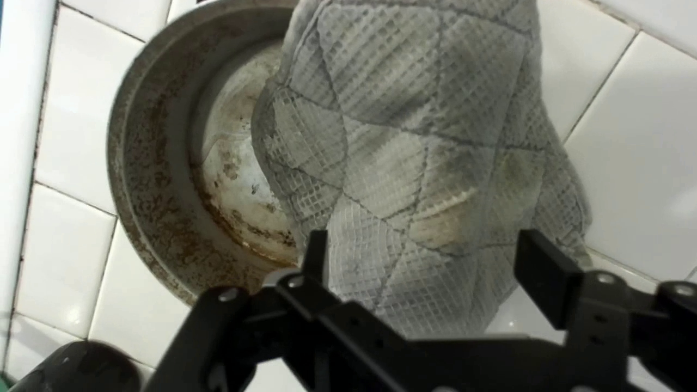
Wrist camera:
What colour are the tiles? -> The tiles are white.
Is the counter at <76, 130> more remote from the camera than the point at <224, 316>? Write 1 for yes and 0 for no. -> 1
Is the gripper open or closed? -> The gripper is open, with its fingers spread apart.
Which one's further back, the point at <625, 213> or the point at <99, 300>? -> the point at <99, 300>
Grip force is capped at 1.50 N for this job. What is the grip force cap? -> The grip force cap is 1.50 N.
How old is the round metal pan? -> I can't tell the pan's age from a photo.
Which is closest to the camera between the point at <399, 356> and the point at <192, 230>? -> the point at <399, 356>
